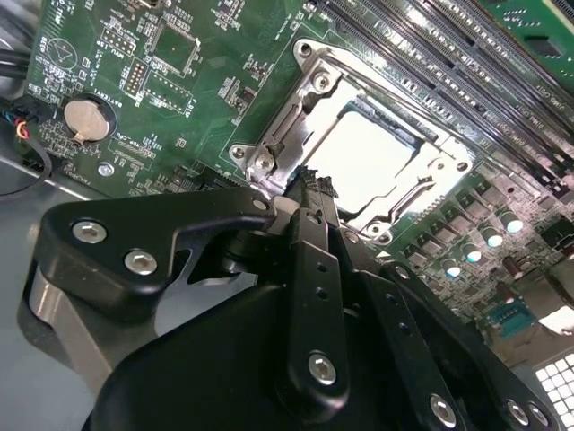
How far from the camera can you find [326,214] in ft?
0.439

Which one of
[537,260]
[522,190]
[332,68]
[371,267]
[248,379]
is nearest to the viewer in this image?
[248,379]

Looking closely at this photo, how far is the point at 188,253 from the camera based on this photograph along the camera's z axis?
3.66 inches

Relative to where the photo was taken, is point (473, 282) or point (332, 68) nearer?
point (332, 68)

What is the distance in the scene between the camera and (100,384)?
6.1cm

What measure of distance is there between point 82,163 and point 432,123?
0.562 feet

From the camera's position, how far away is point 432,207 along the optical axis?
0.188 meters

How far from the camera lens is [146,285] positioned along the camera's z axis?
0.066 m

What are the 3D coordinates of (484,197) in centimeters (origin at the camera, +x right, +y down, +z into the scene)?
(9.9, -0.8, 17.6)

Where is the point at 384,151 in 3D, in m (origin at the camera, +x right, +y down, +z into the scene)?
(0.045, -0.028, 0.162)

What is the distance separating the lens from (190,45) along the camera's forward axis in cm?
14.6

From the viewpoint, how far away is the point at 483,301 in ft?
0.750

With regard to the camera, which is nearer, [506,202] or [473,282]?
[506,202]

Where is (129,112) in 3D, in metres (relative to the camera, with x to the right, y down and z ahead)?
(-0.072, -0.047, 0.163)

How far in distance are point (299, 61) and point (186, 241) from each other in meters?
0.096

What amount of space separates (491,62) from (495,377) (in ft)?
0.398

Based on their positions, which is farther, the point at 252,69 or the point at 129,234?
the point at 252,69

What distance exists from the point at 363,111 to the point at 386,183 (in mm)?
38

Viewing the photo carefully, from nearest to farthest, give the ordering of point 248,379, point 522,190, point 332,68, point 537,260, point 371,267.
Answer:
point 248,379, point 371,267, point 332,68, point 522,190, point 537,260

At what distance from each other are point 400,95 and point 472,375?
11.2 cm

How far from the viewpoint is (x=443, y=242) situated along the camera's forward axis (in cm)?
19.4

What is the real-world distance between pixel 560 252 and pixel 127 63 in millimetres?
247

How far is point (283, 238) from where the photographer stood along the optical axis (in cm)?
11.4
